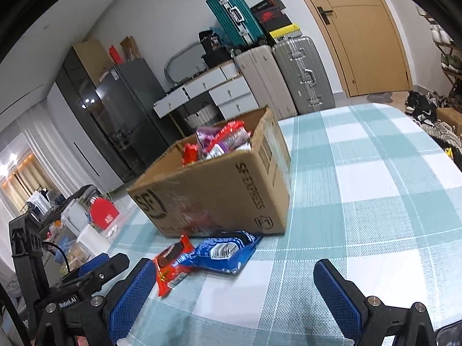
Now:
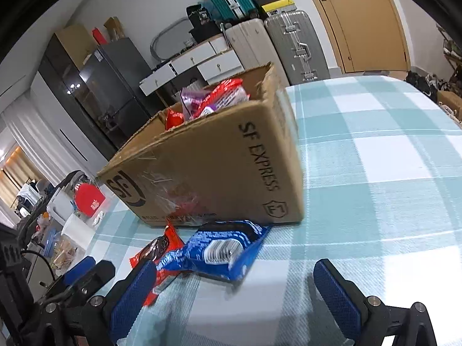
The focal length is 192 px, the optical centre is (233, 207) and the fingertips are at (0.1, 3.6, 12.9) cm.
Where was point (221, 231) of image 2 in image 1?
[224, 237]
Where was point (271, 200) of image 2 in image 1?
[260, 215]
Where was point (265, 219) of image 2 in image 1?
[257, 230]
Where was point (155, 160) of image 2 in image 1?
[179, 184]
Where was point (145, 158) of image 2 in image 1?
[171, 182]
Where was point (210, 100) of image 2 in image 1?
[219, 139]
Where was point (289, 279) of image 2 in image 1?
[273, 274]
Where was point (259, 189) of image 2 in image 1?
[251, 207]
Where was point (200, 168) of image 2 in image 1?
[210, 192]
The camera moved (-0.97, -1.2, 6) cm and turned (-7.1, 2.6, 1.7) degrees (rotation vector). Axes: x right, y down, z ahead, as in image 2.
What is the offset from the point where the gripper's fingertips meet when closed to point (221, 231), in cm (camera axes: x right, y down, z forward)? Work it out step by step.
Match in image 1: (224, 237)
Lens distortion: too large to triangulate
Estimated depth ≈ 16.3 cm
Right of the camera = (x − centre x) × depth / focal length = (221 − 233) × 16.3 / 192 = -1.0 cm
Down from the camera = (y − centre y) × depth / focal length = (231 − 207) × 16.3 / 192 = 2.0 cm
From the fingertips = (right, down, depth) − fingertips = (-1.0, 2.0, 16.3) − (0.1, 3.6, 12.9) = (-1.1, -1.6, 3.4) cm
Between the fingers? no
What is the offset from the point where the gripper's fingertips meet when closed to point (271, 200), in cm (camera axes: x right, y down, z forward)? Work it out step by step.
Match in image 1: (260, 215)
Lens distortion: small
Corrected for the turn = (260, 215) rotated by (7.1, -2.6, -1.7) degrees = (251, 191)
Disparity in x = 251 − 271 = -20 px
Pixels from centre = 251 − 233 = 18 px
Depth = (focal length × move right − pixels from centre × move ahead) / disparity = (192 × (-0.97) − 18 × 6) / (-20) = (-186.24 − 108) / (-20) = -294.24 / (-20) = 14.7 cm
Right of the camera = (x − centre x) × depth / focal length = (271 − 233) × 14.7 / 192 = 2.9 cm
Down from the camera = (y − centre y) × depth / focal length = (200 − 207) × 14.7 / 192 = -0.5 cm
From the fingertips = (right, down, depth) − fingertips = (2.9, -0.5, 14.7) − (0.1, 3.6, 12.9) = (2.8, -4.1, 1.8) cm
Between the fingers? no
